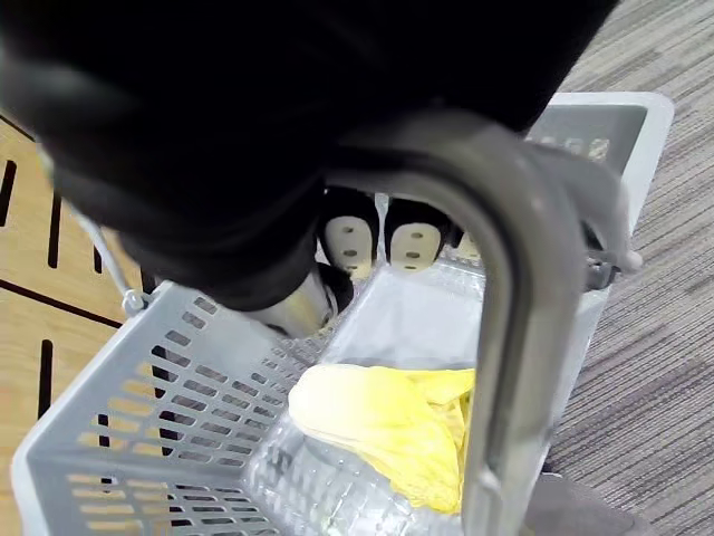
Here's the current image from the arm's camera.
Input: how far away is the spot at pixel (344, 504) from the camera in this shot
Output: around 33 centimeters
Input: Give the depth of the spot at pixel (306, 447) relative to the camera.
Output: around 33 centimeters
Input: How far is the spot at pixel (591, 487) beyond the spot at pixel (498, 402) as seen from the camera?
Output: around 39 centimeters
Input: Is it more than 26 centimeters from the camera to the spot at pixel (598, 422)? Write 1 for yes and 0 for no.
Output: 1
Input: What is the true 3D distance from the spot at pixel (711, 377) to the spot at pixel (498, 402)?
Output: around 62 centimeters
Input: Find the real distance, not the image one, between the spot at pixel (344, 504) and the spot at pixel (379, 192).
Output: around 36 centimeters
